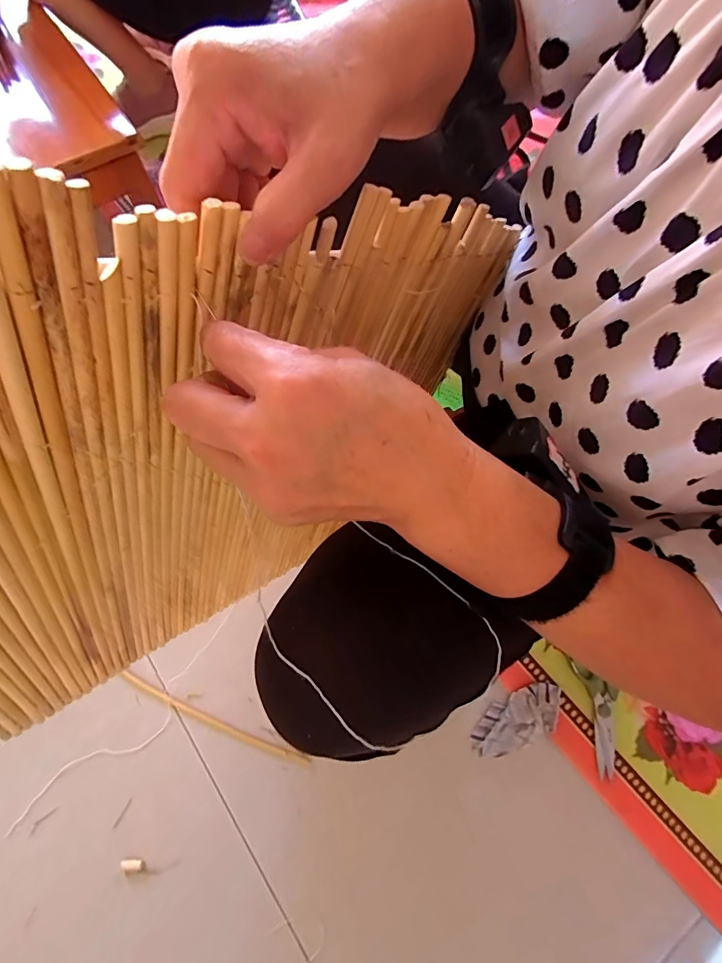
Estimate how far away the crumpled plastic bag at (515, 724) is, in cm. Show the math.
Endpoints: (470, 742), (560, 694)
Physical span: about 15.2 cm
Span in pixels = sqrt((560 - 470)^2 + (742 - 694)^2) = 102 px
Focal length: about 410 px
Depth = focal length * physical span / span in pixels = 410 * 15.2 / 102 = 61.1 cm
